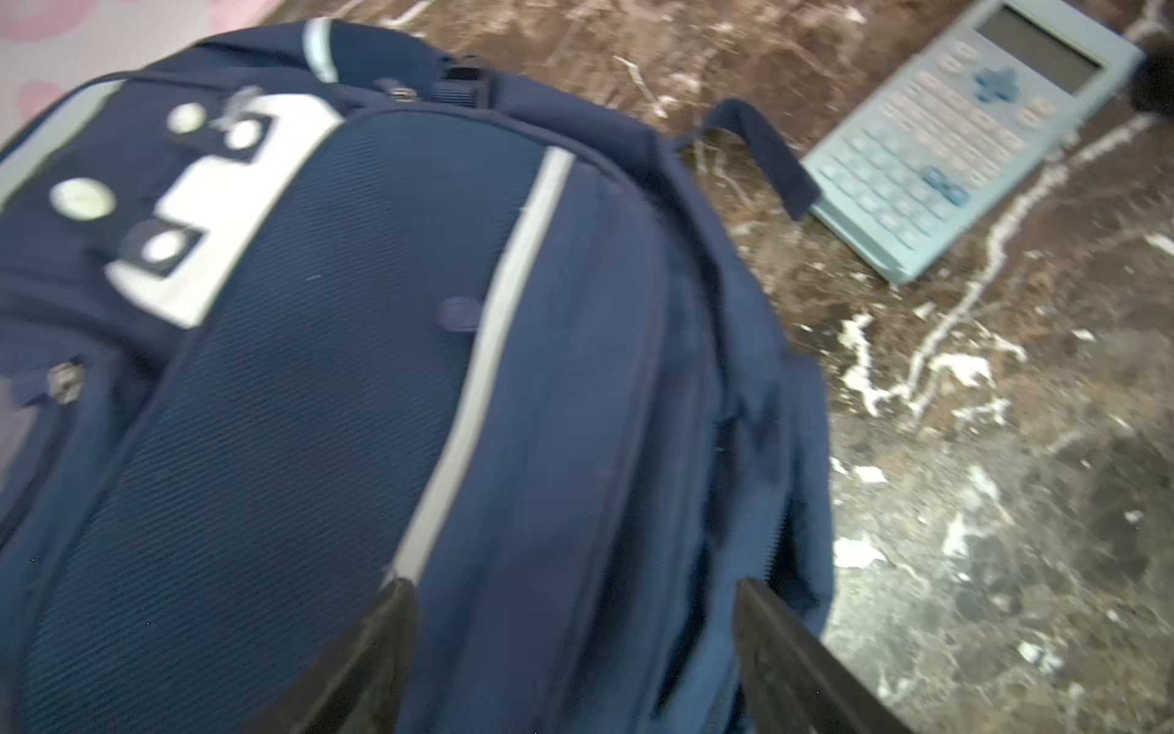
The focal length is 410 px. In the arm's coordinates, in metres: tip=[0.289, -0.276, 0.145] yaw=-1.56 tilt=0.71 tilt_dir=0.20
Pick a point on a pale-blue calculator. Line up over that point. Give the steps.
Pale-blue calculator: at (948, 136)
Going straight down, the gripper lands at: (584, 571)
Gap right in the image: about 0.187 m
Gap up in the image: about 0.186 m
Image right, in the arm's axes = (cos(yaw), sin(yaw)) = (cos(-1.56), sin(-1.56)) = (0.011, -1.000)
Image up, in the arm's axes = (-sin(yaw), cos(yaw)) = (1.000, 0.011)
Move = gap right * image right + gap up * image up = 0.187 * (0.011, -1.000) + 0.186 * (1.000, 0.011) = (0.188, -0.185) m
Goal = tip + move = (0.289, -0.276) + (0.188, -0.185) = (0.477, -0.461) m
Distance to move = sqrt(0.188^2 + (-0.185)^2) = 0.264 m
Lined up before the move (within 0.02 m)? 0.264 >= 0.02, so no
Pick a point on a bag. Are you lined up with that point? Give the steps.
Bag: at (393, 334)
Going straight down, the gripper lands at: (584, 571)
Gap right in the image: about -0.067 m
Gap up in the image: about 0.073 m
Image right, in the arm's axes = (cos(yaw), sin(yaw)) = (cos(-1.56), sin(-1.56)) = (0.011, -1.000)
Image up, in the arm's axes = (-sin(yaw), cos(yaw)) = (1.000, 0.011)
Move = gap right * image right + gap up * image up = -0.067 * (0.011, -1.000) + 0.073 * (1.000, 0.011) = (0.072, 0.068) m
Goal = tip + move = (0.289, -0.276) + (0.072, 0.068) = (0.361, -0.208) m
Distance to move = sqrt(0.072^2 + 0.068^2) = 0.099 m
Lined up (within 0.02 m)? 0.099 >= 0.02, so no
